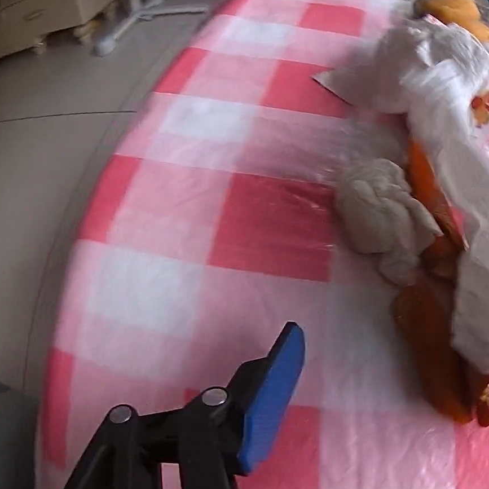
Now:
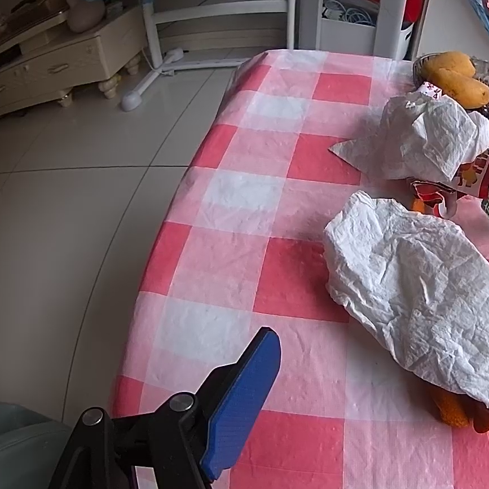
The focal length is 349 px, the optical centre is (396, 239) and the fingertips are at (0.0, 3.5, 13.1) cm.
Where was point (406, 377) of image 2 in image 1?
[399, 354]
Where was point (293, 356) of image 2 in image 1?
[255, 321]
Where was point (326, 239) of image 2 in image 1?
[303, 178]
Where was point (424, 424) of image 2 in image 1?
[420, 415]
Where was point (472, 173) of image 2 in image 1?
[484, 112]
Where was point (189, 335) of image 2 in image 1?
[128, 295]
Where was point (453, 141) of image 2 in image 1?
[465, 71]
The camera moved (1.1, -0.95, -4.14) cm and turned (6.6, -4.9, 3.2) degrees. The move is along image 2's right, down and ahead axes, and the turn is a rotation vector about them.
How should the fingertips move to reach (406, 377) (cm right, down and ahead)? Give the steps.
Same point in image 1: (399, 354)
Lens distortion: small
Corrected for the turn = (399, 354) rotated by (-6.6, 4.9, -3.2) degrees = (438, 400)
Parallax in x = 438 − 406 = 32 px
Pixels from centre = 438 − 396 = 42 px
Depth = (focal length × move right − pixels from centre × move ahead) ÷ parallax = (349 × 1.1 − 42 × (-4.14)) ÷ 32 = (383.9 − (-173.88)) ÷ 32 = 557.78 ÷ 32 = 17.4 cm
Right of the camera ≈ 0.6 cm
Down from the camera ≈ 7.3 cm
From the fingertips = (right, down, depth) − fingertips = (0.6, 7.3, 17.4) − (0.0, 3.5, 13.1) = (0.6, 3.8, 4.3) cm
Between the fingers? no
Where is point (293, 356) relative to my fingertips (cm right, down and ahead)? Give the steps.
Same point in image 1: (255, 321)
Lens distortion: too large to triangulate
Estimated depth ≈ 17.4 cm
Right of the camera ≈ -5.5 cm
Down from the camera ≈ 6.3 cm
From the fingertips = (right, down, depth) − fingertips = (-5.5, 6.3, 17.4) − (0.0, 3.5, 13.1) = (-5.5, 2.8, 4.3) cm
Between the fingers? no
